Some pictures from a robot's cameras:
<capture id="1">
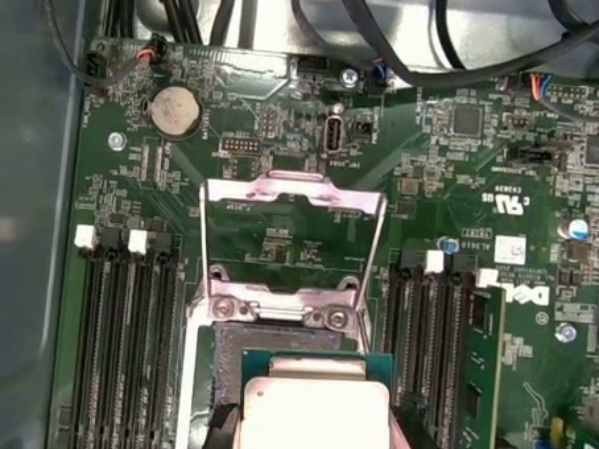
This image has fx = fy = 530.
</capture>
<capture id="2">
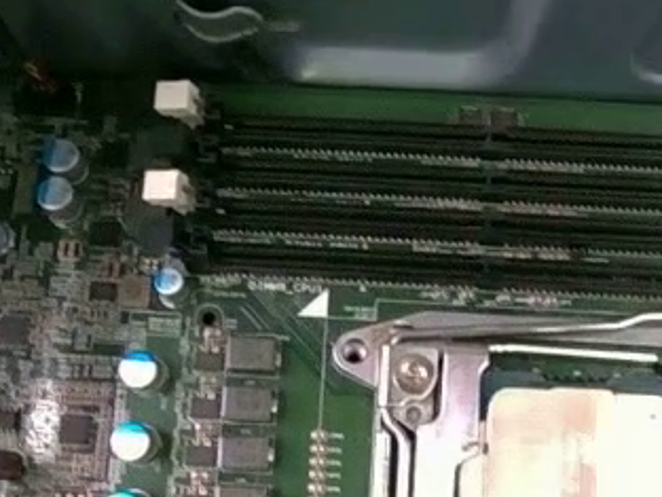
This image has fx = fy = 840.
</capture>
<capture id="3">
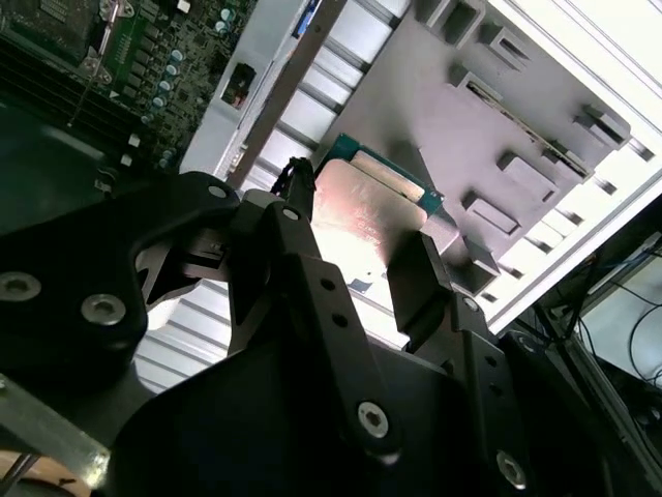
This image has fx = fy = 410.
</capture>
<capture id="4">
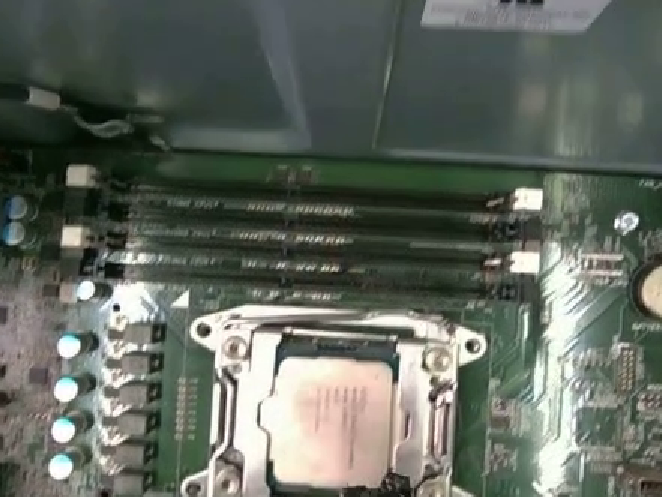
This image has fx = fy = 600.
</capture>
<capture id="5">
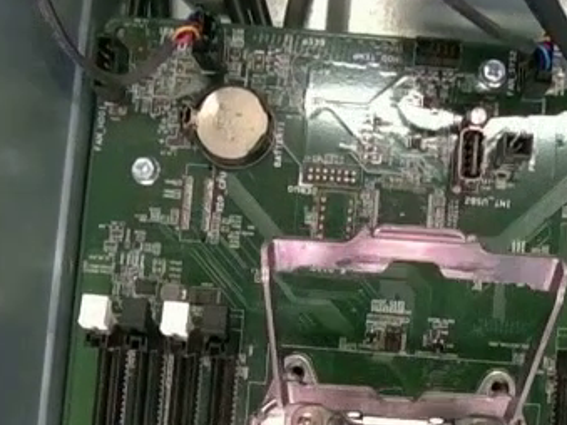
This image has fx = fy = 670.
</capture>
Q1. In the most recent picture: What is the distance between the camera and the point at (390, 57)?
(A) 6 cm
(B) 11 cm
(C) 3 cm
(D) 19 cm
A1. D

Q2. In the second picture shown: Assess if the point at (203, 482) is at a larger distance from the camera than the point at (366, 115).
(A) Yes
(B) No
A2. B

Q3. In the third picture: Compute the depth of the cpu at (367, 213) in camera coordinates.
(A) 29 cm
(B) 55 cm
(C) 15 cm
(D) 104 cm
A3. C

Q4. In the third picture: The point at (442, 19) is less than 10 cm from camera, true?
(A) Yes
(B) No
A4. B

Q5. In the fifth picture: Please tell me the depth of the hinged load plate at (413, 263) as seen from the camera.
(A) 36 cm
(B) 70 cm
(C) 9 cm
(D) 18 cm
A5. D

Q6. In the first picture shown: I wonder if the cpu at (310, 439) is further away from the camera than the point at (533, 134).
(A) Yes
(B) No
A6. B

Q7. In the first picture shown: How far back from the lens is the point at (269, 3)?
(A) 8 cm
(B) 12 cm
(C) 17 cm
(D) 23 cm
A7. D

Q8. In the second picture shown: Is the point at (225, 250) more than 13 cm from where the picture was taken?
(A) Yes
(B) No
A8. A

